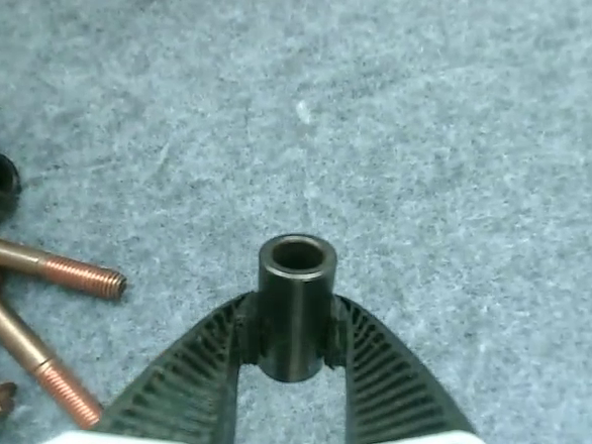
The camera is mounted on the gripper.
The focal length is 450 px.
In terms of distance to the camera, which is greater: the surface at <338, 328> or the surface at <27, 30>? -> surface at <27, 30>
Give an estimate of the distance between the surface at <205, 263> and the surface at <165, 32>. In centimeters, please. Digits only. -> 9.2
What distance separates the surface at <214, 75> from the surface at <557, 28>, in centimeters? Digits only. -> 12.8
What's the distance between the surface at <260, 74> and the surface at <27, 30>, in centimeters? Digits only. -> 9.7
